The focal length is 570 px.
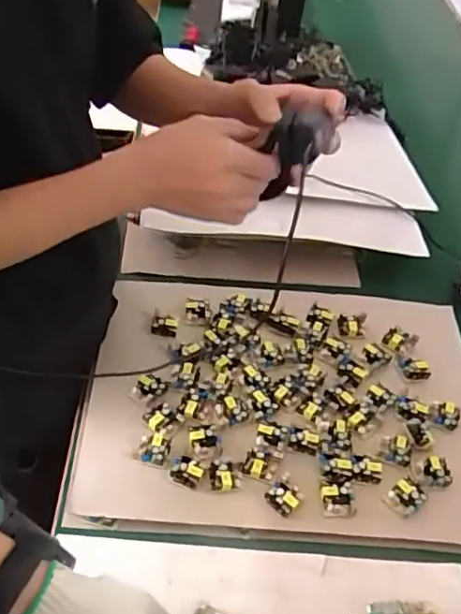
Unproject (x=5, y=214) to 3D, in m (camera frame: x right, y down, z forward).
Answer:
(-0.183, -0.073, 0.462)

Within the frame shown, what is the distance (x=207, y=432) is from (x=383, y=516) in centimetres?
20.7

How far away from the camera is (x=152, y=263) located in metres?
0.868

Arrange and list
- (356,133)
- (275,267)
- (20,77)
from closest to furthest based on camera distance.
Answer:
1. (20,77)
2. (275,267)
3. (356,133)

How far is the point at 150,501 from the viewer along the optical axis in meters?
0.576

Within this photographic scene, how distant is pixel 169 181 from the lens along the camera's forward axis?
47.3 centimetres

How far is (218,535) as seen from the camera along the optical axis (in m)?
0.573

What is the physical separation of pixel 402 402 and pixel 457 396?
2.95 inches

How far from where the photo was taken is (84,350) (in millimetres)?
699

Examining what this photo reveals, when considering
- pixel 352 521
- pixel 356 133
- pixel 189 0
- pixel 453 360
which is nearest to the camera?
pixel 352 521

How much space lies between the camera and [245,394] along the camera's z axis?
0.674 m

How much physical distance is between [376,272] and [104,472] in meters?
0.526

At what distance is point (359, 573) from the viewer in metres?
0.559

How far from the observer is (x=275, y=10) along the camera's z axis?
4.498ft

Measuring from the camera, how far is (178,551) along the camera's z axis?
0.553 m

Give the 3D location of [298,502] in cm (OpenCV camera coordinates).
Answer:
(7.1, 20.6, 58.5)

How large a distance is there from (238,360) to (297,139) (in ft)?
1.017

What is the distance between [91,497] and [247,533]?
0.168m

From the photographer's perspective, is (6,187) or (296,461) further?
(296,461)

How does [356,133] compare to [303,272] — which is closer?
[303,272]

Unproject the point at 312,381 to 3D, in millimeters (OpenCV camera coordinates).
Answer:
(100, 93, 701)

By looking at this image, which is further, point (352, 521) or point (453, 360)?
point (453, 360)

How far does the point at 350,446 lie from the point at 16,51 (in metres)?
0.496
